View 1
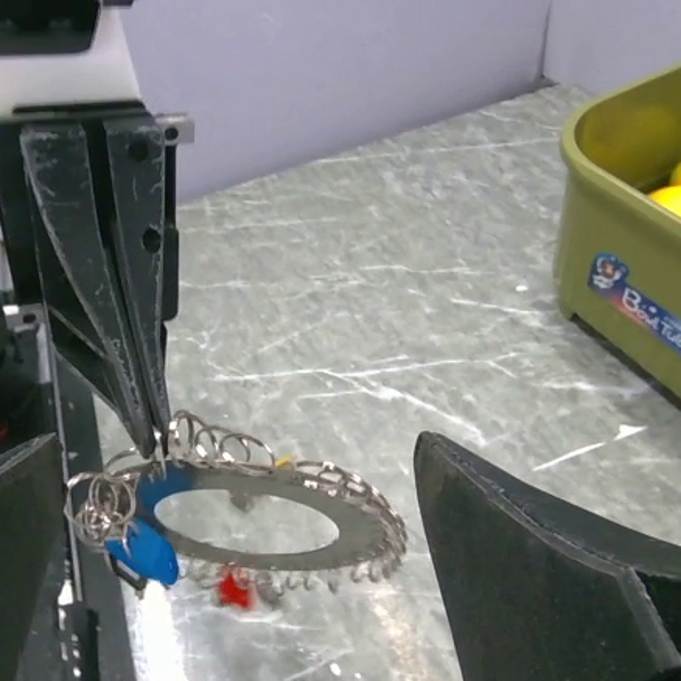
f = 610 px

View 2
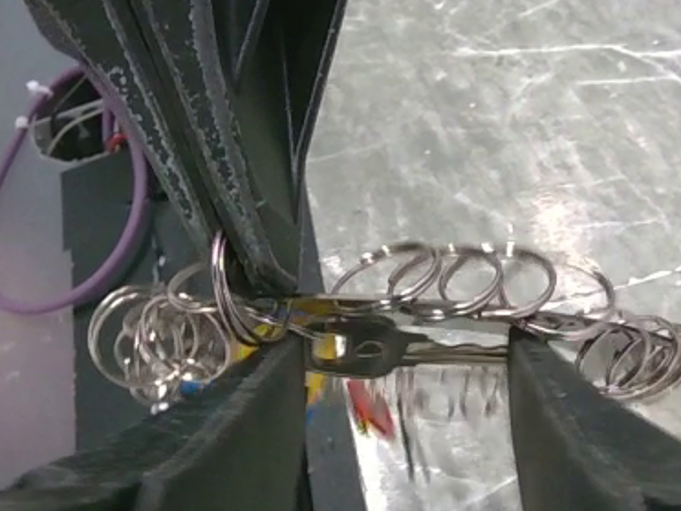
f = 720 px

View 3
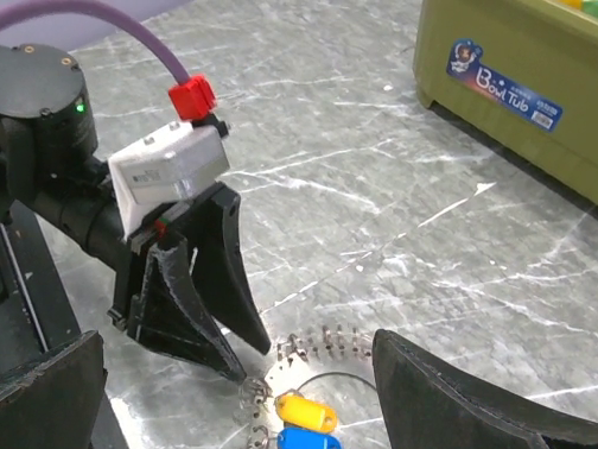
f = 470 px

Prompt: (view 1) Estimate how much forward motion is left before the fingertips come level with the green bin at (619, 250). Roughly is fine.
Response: about 276 millimetres

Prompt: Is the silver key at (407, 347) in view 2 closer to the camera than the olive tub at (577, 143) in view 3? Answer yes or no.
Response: yes

